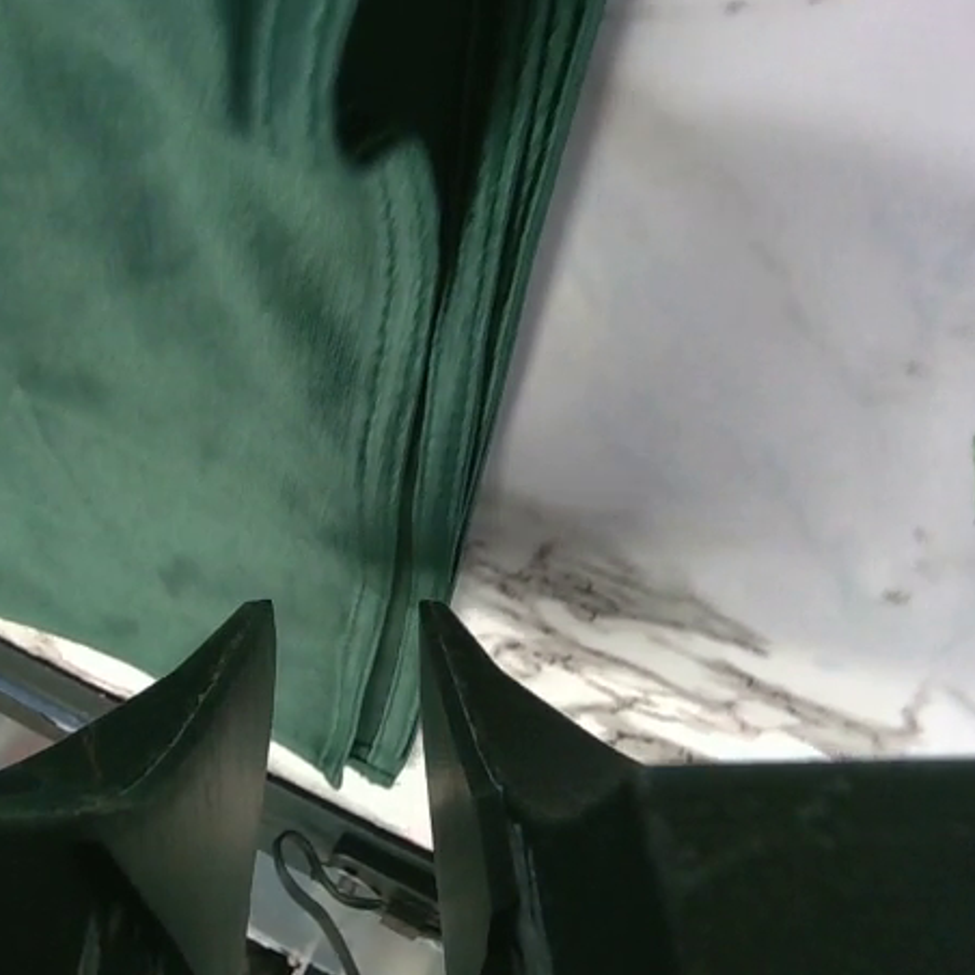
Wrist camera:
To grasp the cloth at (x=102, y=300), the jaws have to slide left.
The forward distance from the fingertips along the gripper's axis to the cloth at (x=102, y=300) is 3.6 cm.
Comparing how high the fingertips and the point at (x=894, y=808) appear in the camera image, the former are higher.
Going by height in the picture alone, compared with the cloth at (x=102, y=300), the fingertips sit lower.
